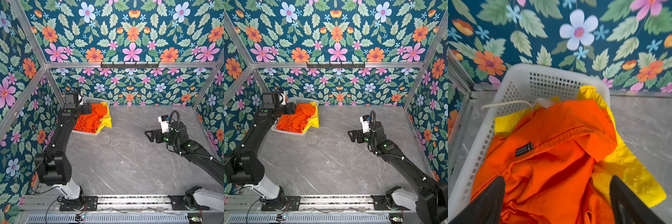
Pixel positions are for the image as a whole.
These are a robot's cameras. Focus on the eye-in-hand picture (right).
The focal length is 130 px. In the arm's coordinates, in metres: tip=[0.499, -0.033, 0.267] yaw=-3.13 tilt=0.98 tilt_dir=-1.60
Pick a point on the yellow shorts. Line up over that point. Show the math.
Yellow shorts: at (631, 173)
Spot straight below the gripper: (552, 185)
Error right in the picture ≈ 0.135 m
Error up in the picture ≈ 0.017 m
Picture right, in the arm's axes = (cos(yaw), sin(yaw)) = (cos(-3.13), sin(-3.13)) = (-1.000, -0.012)
Picture up, in the arm's axes = (-sin(yaw), cos(yaw)) = (0.012, -1.000)
Move = error right · picture right + error up · picture up = 0.135 · (-1.000, -0.012) + 0.017 · (0.012, -1.000) = (-0.135, -0.019) m
New position = tip + move = (0.499, -0.033) + (-0.135, -0.019) = (0.364, -0.052) m
Length of the move = √((-0.135)² + (-0.019)²) = 0.136 m
Already lined up (within 0.02 m)? 0.136 ≥ 0.02, so no
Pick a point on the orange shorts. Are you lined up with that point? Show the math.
Orange shorts: at (556, 136)
Spot straight below the gripper: (552, 185)
Error right in the picture ≈ 0.005 m
Error up in the picture ≈ 0.064 m
Picture right, in the arm's axes = (cos(yaw), sin(yaw)) = (cos(-3.13), sin(-3.13)) = (-1.000, -0.012)
Picture up, in the arm's axes = (-sin(yaw), cos(yaw)) = (0.012, -1.000)
Move = error right · picture right + error up · picture up = 0.005 · (-1.000, -0.012) + 0.064 · (0.012, -1.000) = (-0.004, -0.064) m
New position = tip + move = (0.499, -0.033) + (-0.004, -0.064) = (0.495, -0.097) m
Length of the move = √((-0.004)² + (-0.064)²) = 0.064 m
Lined up (within 0.02 m)? 0.064 ≥ 0.02, so no
